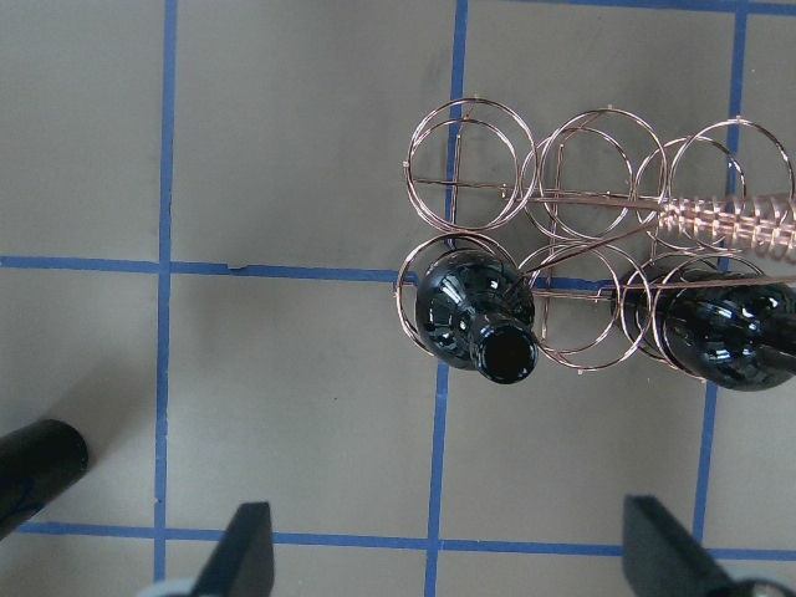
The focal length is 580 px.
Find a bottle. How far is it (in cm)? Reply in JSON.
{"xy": [488, 322], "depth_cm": 26.5}
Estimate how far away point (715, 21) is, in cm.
48.1
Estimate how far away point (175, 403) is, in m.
0.51
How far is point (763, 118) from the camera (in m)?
0.49
